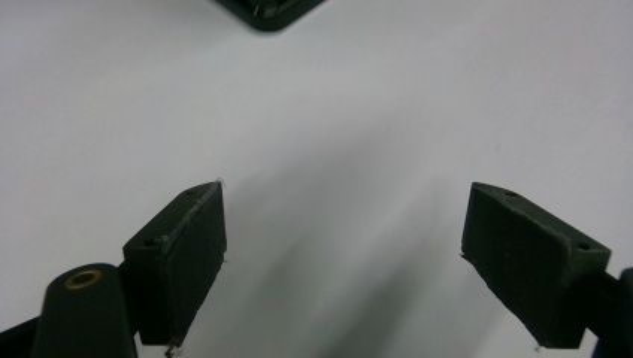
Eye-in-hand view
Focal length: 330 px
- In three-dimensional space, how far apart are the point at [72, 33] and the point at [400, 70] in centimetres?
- Around 18.7 centimeters.
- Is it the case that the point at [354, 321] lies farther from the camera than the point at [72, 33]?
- No.
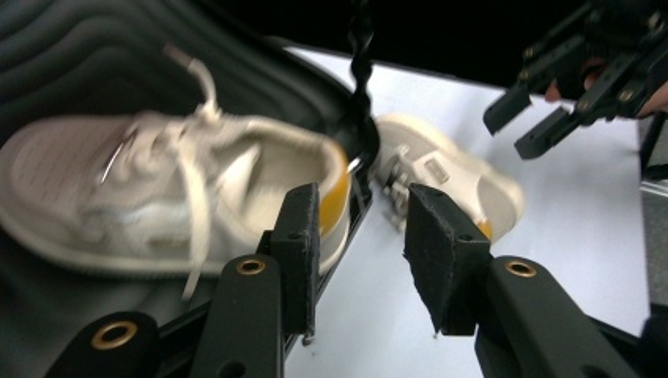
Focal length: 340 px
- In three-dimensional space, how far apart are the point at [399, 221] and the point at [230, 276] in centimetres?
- Around 27.1 centimeters.
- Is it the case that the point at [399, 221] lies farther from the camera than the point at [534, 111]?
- No.
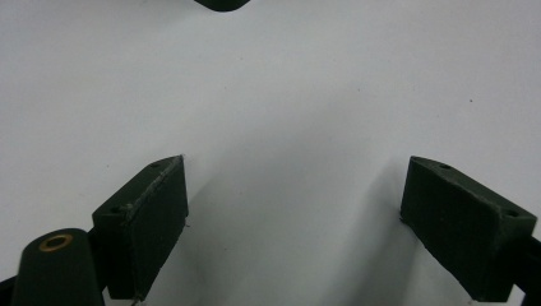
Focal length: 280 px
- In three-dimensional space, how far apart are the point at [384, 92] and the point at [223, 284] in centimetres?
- Around 11.1 centimeters.
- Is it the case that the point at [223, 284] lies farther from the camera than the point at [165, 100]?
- No.
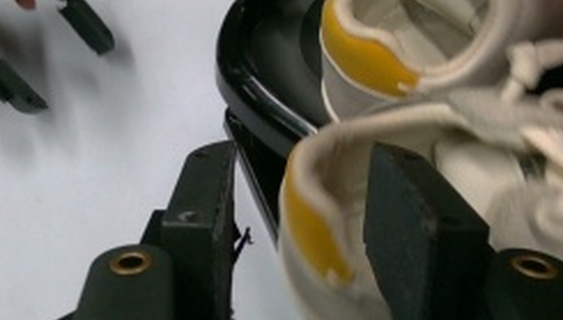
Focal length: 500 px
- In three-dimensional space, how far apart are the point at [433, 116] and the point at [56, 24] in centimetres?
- Around 34.5 centimeters.
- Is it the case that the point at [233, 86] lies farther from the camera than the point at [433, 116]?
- Yes.
